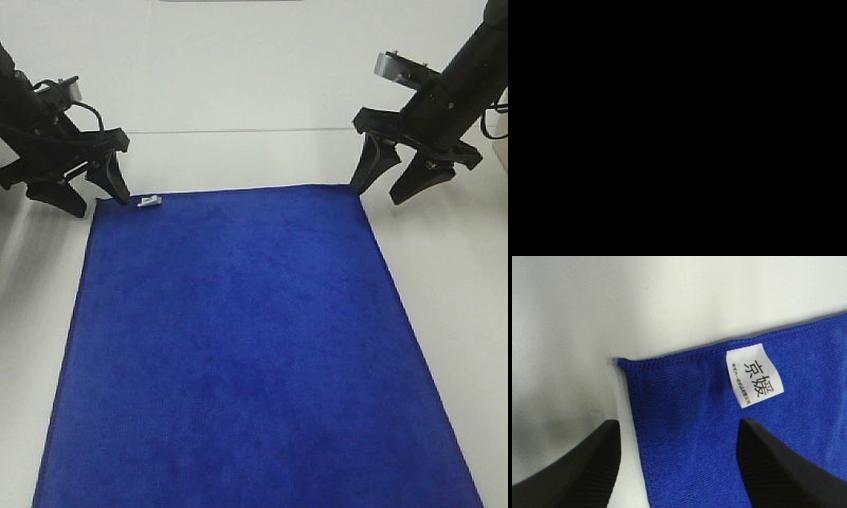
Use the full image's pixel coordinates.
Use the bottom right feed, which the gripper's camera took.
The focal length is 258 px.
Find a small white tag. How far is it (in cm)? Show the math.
Pixel: (753, 375)
Edges: (743, 347), (763, 400)
Apparent size = √((763 − 743)² + (400 − 347)²) = 57 px
Physical size ≈ 3.2 cm
Depth = focal length × physical size / apparent size = 258 × 3.2 / 57 = 14.5 cm
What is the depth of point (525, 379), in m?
0.112
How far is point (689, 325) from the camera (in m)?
0.138
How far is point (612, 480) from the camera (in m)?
0.106
